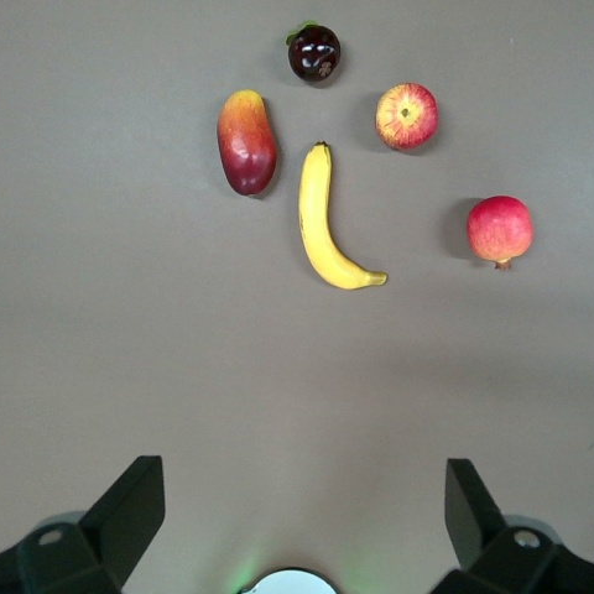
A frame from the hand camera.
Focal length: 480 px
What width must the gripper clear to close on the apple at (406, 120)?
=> Somewhere near 6.8 centimetres.
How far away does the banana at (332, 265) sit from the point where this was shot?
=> The camera is 59.7 centimetres from the banana at (332, 265).
